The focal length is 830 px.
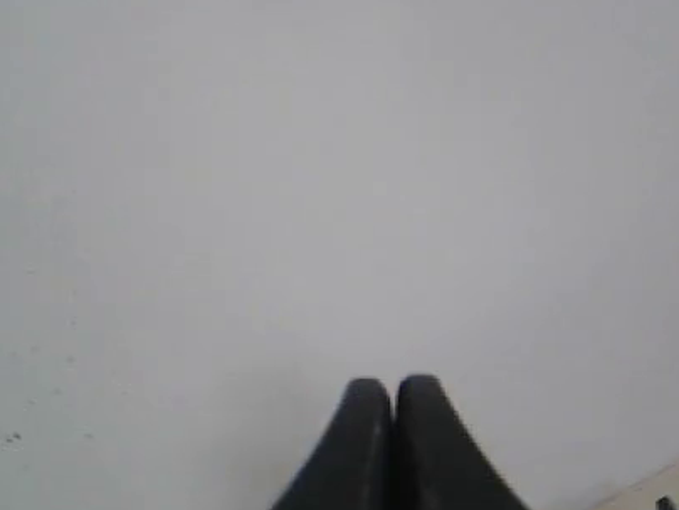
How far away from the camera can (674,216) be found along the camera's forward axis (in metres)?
0.61

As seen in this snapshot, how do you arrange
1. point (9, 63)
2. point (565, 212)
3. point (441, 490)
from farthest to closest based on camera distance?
point (9, 63), point (565, 212), point (441, 490)

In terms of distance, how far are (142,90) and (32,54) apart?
0.09 m

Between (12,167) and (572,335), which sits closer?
(572,335)

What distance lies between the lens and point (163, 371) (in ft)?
2.39

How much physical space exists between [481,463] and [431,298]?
0.58 metres

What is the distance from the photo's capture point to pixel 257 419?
72.3 centimetres

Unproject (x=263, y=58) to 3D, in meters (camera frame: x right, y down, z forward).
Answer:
(-0.059, -0.153, 0.644)

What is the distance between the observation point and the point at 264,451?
73.0 cm

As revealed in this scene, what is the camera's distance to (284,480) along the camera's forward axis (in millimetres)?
733

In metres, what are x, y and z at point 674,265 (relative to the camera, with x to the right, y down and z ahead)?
(0.257, 0.008, 0.624)

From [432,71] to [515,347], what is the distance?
0.753 feet

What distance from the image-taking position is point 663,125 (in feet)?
1.97

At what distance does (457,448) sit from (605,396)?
606 mm

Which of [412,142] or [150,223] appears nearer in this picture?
[412,142]

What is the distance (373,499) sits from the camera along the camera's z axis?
8.9cm

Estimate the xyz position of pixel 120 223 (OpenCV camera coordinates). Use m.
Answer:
(-0.181, -0.027, 0.701)

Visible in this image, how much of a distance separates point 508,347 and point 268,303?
0.657ft

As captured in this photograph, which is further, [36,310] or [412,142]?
[36,310]

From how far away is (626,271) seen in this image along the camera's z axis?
0.63 m

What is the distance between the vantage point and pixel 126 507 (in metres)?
0.77

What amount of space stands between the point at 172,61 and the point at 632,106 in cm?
35.7

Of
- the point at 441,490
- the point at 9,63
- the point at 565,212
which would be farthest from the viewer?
the point at 9,63
